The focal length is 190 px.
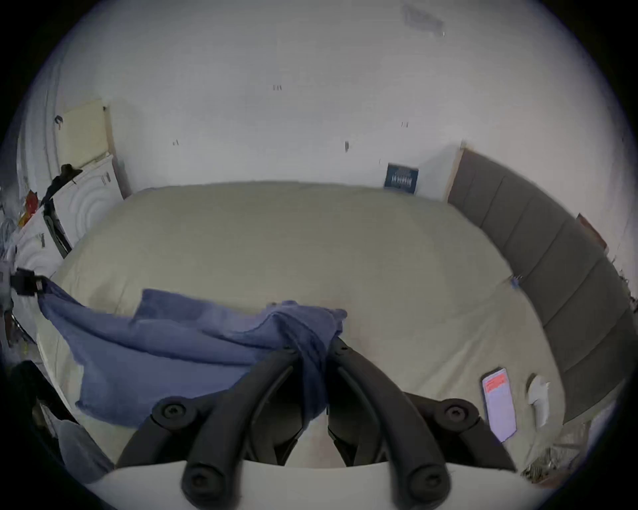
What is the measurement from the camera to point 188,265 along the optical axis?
43.1 cm

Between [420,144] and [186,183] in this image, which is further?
[186,183]

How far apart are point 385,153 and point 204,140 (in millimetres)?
972

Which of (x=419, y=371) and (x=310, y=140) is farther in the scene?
(x=310, y=140)

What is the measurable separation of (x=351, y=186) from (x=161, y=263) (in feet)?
2.944

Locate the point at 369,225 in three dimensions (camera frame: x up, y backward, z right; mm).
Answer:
(103, -632, 175)

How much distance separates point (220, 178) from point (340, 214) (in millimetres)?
758

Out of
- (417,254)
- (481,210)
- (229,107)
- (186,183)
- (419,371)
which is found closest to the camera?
(419,371)

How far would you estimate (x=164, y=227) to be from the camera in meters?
0.569

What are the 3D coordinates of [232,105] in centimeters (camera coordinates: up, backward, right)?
(75.0, -68.1, -43.4)

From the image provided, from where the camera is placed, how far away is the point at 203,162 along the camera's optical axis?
873 millimetres

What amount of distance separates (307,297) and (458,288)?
39.6 cm

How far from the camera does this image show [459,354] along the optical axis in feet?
0.919

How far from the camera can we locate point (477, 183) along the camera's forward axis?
0.609 meters

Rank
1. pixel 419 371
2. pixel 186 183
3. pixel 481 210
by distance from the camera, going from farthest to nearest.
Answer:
pixel 186 183 > pixel 481 210 > pixel 419 371

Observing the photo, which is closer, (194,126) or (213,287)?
(213,287)

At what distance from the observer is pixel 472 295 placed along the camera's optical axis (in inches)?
15.21

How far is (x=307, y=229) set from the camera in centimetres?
58.9

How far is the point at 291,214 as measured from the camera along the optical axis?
66.0 cm

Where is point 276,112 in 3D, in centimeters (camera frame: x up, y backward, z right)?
(67.9, -71.5, -20.1)

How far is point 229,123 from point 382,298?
1.035 meters

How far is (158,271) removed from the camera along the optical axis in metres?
0.401

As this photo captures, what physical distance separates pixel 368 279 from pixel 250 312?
275 mm
